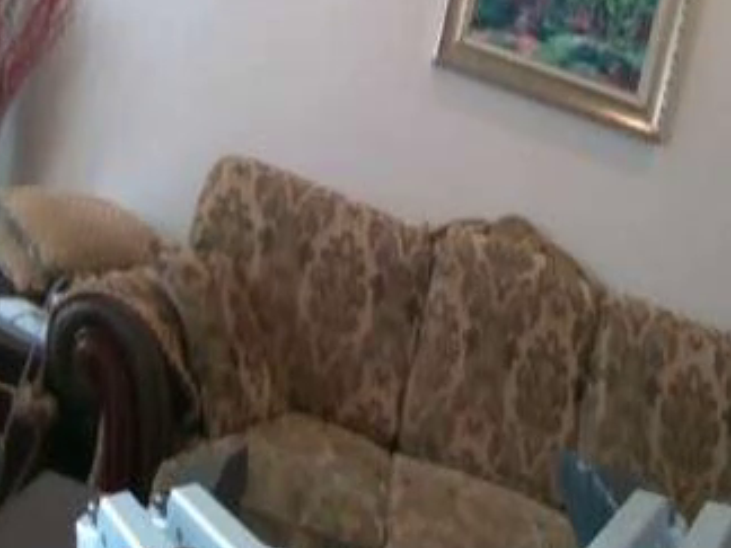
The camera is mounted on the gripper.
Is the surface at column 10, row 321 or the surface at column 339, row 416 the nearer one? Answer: the surface at column 10, row 321
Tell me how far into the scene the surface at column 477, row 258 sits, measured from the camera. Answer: 230 centimeters
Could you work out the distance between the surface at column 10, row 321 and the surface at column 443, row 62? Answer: 149 centimeters
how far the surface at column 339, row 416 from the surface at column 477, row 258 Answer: 56 centimeters
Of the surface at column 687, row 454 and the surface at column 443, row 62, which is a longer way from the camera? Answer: the surface at column 443, row 62
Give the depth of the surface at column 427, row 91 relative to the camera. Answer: 254 centimeters
